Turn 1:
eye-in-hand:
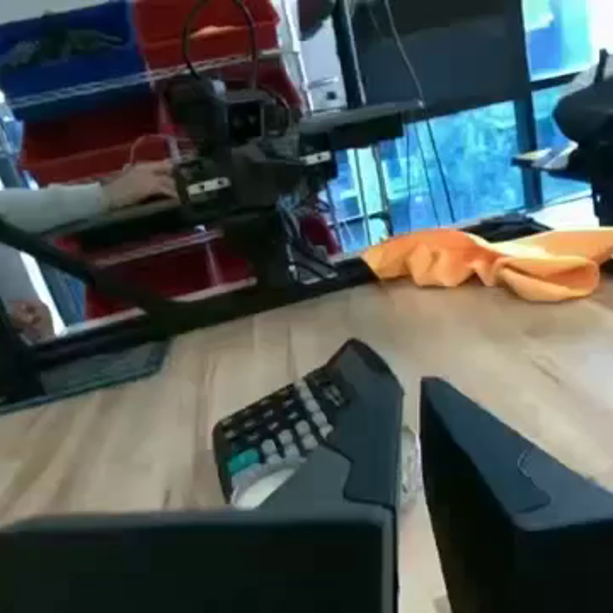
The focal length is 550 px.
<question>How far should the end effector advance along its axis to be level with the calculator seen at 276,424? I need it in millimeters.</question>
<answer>265 mm</answer>
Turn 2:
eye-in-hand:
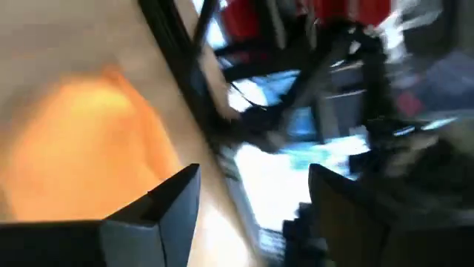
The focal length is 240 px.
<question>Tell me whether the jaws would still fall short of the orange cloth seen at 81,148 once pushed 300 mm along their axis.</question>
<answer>No</answer>
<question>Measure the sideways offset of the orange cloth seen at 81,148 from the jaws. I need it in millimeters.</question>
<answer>173 mm left</answer>
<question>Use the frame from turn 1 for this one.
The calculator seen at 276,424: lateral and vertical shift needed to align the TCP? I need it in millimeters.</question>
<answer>81 mm left, then 176 mm down</answer>
